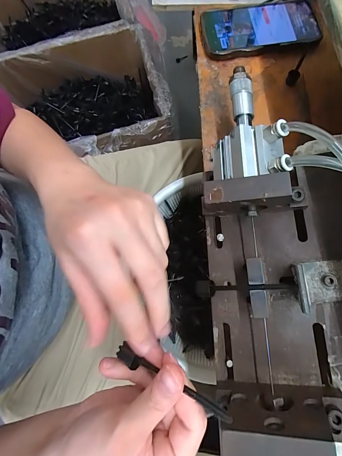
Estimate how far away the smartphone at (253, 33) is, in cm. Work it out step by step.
Edge pixels: (202, 36), (318, 22)
True size parallel to the image plane ≈ 16.7 cm
Size in pixels = sqrt((318 - 202)^2 + (36 - 22)^2) = 117 px
Focal length ≈ 250 px
Depth = focal length * true size / size in pixels = 250 * 16.7 / 117 = 35.7 cm
